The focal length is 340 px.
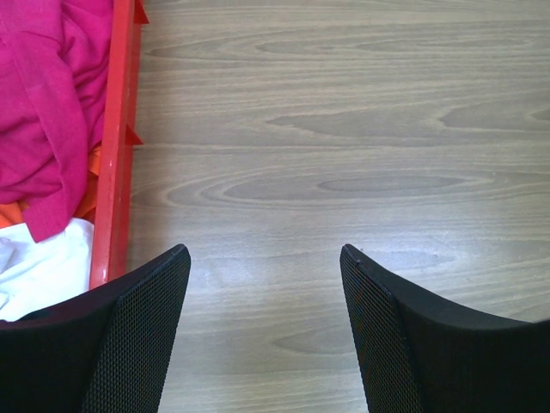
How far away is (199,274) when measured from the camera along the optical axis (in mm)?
318

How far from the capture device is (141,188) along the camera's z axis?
1.098 feet

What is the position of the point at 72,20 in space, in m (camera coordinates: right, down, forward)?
(-0.191, -0.177, 0.310)

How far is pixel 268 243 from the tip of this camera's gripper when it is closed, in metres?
0.178

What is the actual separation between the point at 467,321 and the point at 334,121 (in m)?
0.317

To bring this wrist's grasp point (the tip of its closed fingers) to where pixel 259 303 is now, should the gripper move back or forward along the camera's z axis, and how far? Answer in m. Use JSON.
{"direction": "forward", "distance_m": 0.165}

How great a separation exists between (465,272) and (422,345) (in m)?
0.306

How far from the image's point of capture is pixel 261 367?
301mm

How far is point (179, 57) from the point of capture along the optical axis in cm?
37.1

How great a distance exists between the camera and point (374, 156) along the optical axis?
35.3cm

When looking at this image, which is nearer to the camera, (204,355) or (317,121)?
(204,355)

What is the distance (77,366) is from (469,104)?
42.5cm

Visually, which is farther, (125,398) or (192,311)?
(192,311)

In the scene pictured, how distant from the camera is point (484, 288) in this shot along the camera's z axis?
325 mm

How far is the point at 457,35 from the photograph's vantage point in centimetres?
39.3

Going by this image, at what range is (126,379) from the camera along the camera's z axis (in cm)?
9.0

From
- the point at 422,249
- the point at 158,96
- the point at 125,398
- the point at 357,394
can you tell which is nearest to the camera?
the point at 125,398

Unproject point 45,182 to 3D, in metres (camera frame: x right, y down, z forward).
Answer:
(-0.206, -0.025, 0.296)

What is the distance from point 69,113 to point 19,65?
0.046 meters

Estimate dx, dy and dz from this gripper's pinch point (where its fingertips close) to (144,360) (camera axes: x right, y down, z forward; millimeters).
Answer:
(-34, 27, -48)

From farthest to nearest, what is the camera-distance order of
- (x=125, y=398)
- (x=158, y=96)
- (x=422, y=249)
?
(x=158, y=96), (x=422, y=249), (x=125, y=398)

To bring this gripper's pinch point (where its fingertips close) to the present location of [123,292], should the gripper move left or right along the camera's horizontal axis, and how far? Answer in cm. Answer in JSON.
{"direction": "left", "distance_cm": 3.6}

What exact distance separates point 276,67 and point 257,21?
0.064 meters

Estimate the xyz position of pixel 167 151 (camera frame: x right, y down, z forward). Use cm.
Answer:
(-11.3, -6.1, 34.5)

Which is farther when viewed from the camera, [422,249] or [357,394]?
[422,249]

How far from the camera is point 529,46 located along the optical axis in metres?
0.394

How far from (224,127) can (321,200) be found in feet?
0.415
